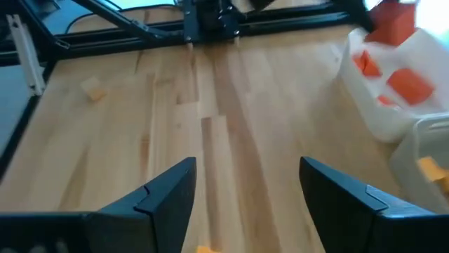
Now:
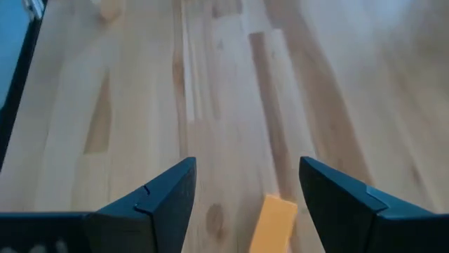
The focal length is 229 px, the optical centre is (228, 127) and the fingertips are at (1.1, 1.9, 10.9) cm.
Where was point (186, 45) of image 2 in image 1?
[153, 124]
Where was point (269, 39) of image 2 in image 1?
[215, 123]
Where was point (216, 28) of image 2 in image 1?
[177, 112]
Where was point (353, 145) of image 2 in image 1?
[267, 210]
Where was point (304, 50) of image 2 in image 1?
[240, 133]
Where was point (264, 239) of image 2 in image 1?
out of view
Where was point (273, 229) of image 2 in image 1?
out of view
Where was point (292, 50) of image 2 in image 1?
[231, 133]
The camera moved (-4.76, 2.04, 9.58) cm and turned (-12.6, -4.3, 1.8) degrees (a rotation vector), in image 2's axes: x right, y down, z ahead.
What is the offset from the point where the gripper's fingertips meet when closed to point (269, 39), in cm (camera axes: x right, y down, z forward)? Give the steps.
Same point in image 1: (215, 123)
Lens distortion: small
Without the rotation = (215, 123) rotated by (12.6, 4.3, -1.8) degrees = (231, 72)
Disparity in x = 231 - 269 = -38 px
Pixels from centre = 231 - 228 = 3 px
Depth = (focal length * move right - pixels from centre * move ahead) / disparity = (229 * (-4.76) - 3 * 9.58) / (-38) = (-1090.04 - 28.74) / (-38) = -1118.78 / (-38) = 29.4 cm
Right of the camera ~ 5.3 cm
Down from the camera ~ -11.5 cm
From the fingertips = (right, down, depth) - fingertips = (5.3, -11.5, 29.4) - (1.1, 1.9, 10.9) = (4.2, -13.4, 18.5) cm
Would the fingertips close on that exact spot? no
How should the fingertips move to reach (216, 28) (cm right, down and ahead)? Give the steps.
Same point in image 1: (177, 112)
Lens distortion: small
Without the rotation = (177, 112) rotated by (12.6, 4.3, -1.8) degrees = (192, 62)
Disparity in y = 62 - 28 = 34 px
Pixels from centre = 62 - 127 = -65 px
Depth = (focal length * move down - pixels from centre * move ahead) / disparity = (229 * 2.04 - (-65) * 9.58) / 34 = (467.16 - (-622.7)) / 34 = 1089.86 / 34 = 32.1 cm
Right of the camera = (x - centre x) * depth / focal length = (216 - 228) * 32.1 / 229 = -1.7 cm
Down from the camera = (y - centre y) * depth / focal length = (28 - 127) * 32.1 / 229 = -13.9 cm
From the fingertips = (right, down, depth) - fingertips = (-1.7, -13.9, 32.1) - (1.1, 1.9, 10.9) = (-2.8, -15.8, 21.2) cm
Would the fingertips close on that exact spot? no
